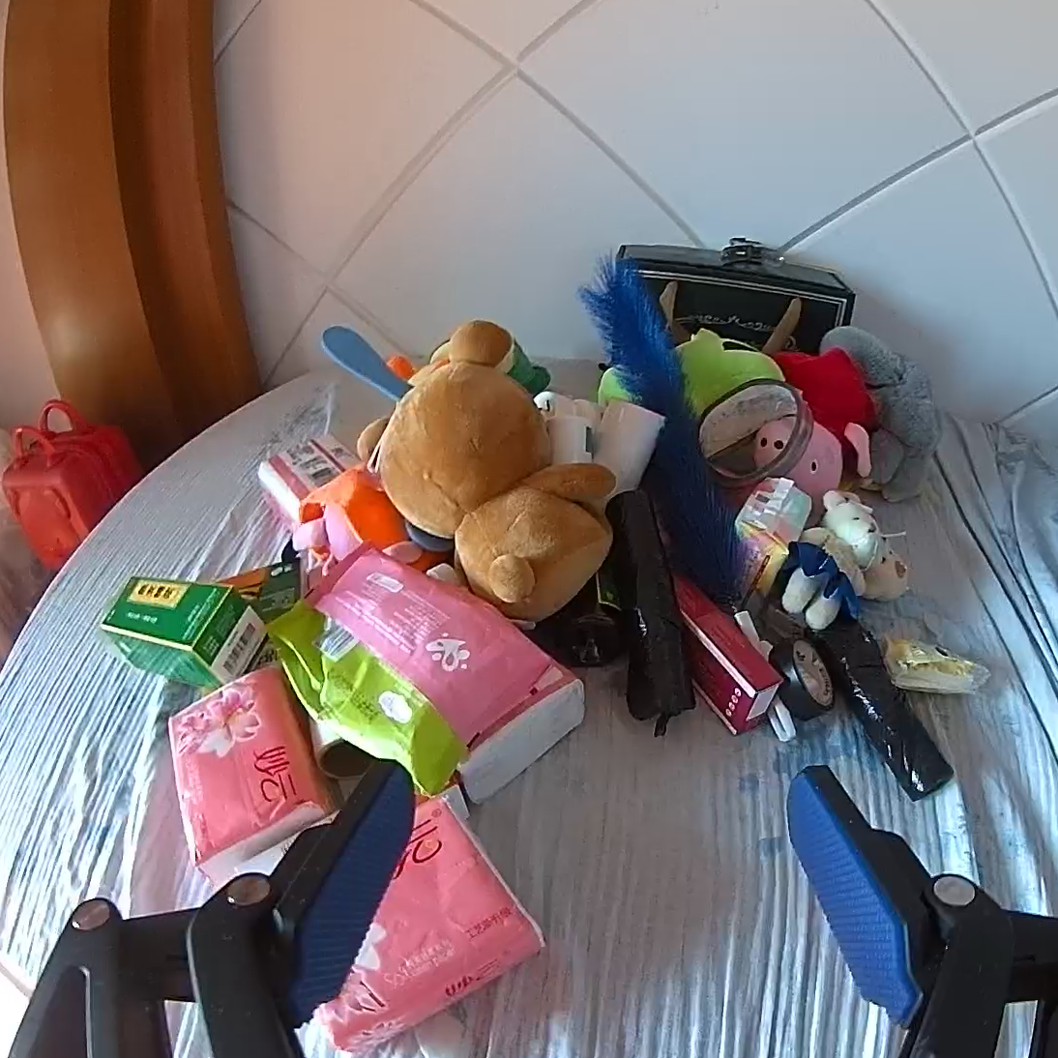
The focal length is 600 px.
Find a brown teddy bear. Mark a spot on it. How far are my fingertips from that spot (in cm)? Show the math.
Where the fingertips would meet: at (592, 767), depth ~ 13.1 cm
Brown teddy bear: at (465, 471), depth ~ 30.3 cm
Forward = object depth - fingertip depth = 30.3 - 13.1 = 17.2 cm
Right of the fingertips ~ -6.7 cm
Down from the fingertips ~ -10.9 cm
Total distance = sqrt(forward**2 + right**2 + down**2) = sqrt(17.2**2 + (-6.7)**2 + (-10.9)**2) = 21.4 cm
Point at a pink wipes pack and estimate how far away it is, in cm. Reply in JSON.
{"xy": [246, 772], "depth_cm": 26.2}
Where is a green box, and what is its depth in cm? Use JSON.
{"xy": [187, 632], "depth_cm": 29.3}
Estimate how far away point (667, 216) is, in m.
0.567
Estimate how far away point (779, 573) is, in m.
0.376
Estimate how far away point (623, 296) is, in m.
0.395
